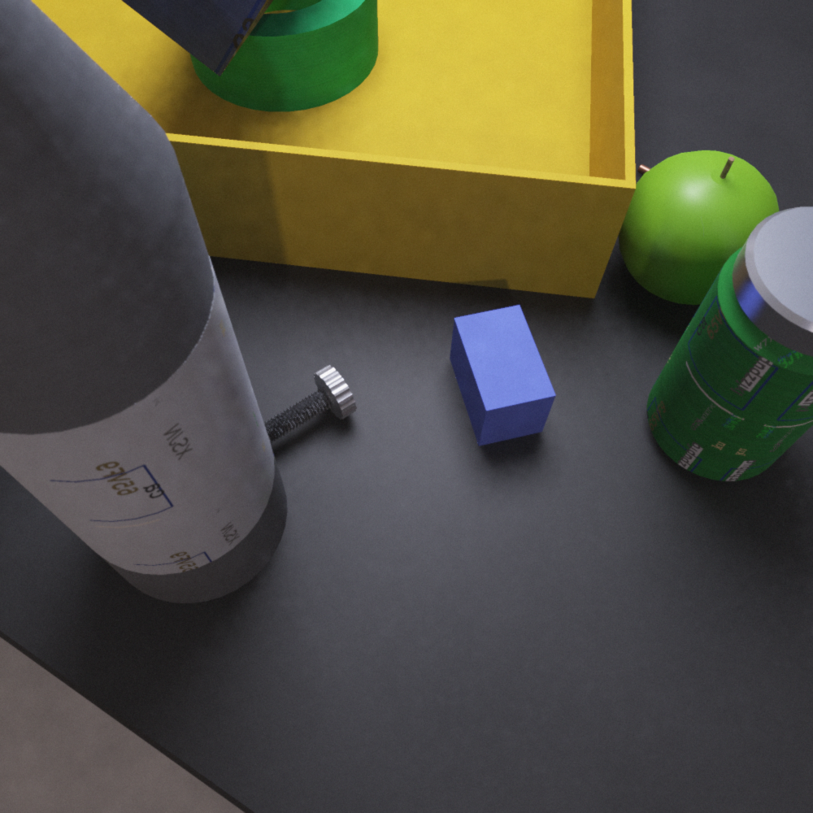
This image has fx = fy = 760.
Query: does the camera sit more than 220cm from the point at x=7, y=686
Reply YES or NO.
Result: NO.
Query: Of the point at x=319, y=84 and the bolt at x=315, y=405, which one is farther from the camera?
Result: The point at x=319, y=84, by depth.
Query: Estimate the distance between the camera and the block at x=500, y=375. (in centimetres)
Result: Roughly 32.0cm from the viewpoint.
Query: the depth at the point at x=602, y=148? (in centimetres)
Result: About 38.4cm from the camera.
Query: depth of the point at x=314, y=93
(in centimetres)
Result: It's 43.4cm away.
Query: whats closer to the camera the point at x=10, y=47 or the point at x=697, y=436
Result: The closer one is the point at x=10, y=47.
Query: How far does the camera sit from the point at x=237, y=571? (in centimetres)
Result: The camera is 29.4cm from the point at x=237, y=571.
